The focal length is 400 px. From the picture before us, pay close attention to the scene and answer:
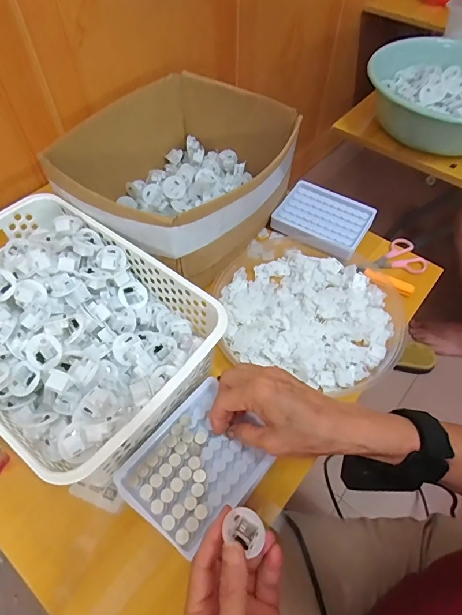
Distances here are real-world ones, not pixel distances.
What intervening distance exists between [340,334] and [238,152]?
339 mm

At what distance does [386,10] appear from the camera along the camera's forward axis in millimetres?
995

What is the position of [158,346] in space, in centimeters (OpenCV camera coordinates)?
(-7.7, 4.1, 42.1)

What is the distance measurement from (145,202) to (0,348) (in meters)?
0.318

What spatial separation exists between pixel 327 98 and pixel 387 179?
1.201 ft

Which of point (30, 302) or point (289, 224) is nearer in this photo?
point (30, 302)

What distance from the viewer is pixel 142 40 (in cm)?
68.6

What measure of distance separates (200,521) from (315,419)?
128 mm

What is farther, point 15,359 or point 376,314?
point 376,314

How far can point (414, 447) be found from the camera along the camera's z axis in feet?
1.033

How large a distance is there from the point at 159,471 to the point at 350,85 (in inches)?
50.38

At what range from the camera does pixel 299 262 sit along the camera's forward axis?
0.553 metres

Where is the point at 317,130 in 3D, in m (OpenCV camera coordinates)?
(0.282, -0.577, 1.286)

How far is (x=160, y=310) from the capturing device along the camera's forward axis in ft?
1.485

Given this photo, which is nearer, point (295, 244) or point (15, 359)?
point (15, 359)

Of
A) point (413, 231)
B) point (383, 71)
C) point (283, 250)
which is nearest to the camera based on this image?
point (283, 250)

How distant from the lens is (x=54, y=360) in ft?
1.172

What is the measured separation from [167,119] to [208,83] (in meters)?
0.093

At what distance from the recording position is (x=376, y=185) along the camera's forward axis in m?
1.090

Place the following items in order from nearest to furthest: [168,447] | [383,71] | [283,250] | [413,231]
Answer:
[168,447]
[283,250]
[383,71]
[413,231]

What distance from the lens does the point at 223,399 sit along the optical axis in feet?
1.128

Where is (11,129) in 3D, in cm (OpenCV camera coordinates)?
(-32.0, -26.0, 57.8)

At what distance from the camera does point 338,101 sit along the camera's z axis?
48.91 inches
